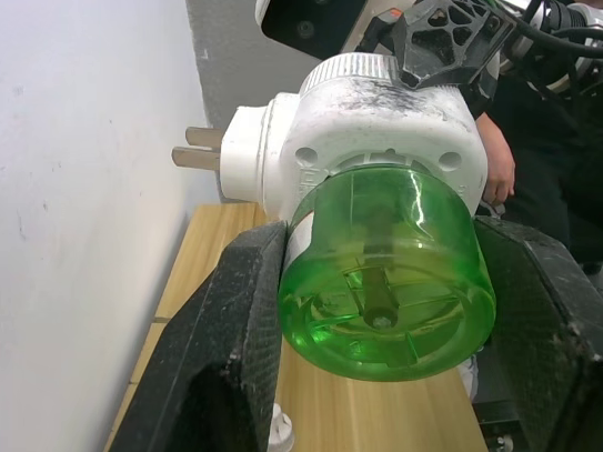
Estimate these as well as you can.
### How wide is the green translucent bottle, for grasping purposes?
about 3.6 centimeters

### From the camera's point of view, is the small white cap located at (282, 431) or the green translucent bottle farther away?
the small white cap

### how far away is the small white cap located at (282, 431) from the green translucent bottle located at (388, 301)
about 28.2 centimeters

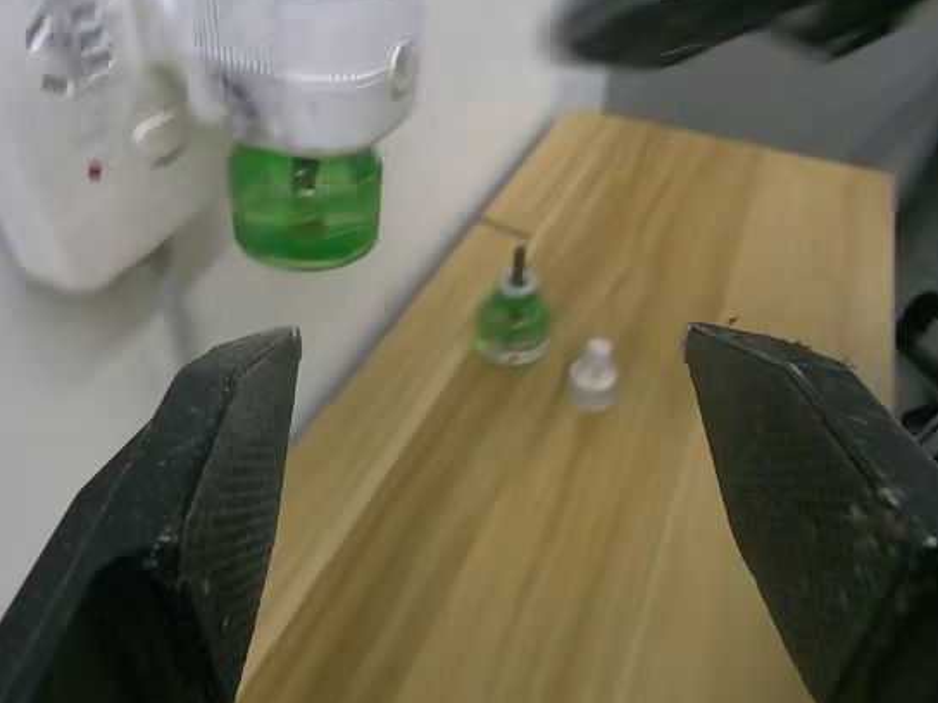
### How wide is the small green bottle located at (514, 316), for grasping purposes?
about 3.8 centimeters

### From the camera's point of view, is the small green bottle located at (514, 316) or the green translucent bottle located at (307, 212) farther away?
the small green bottle

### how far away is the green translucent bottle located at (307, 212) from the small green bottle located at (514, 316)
about 23.4 centimeters

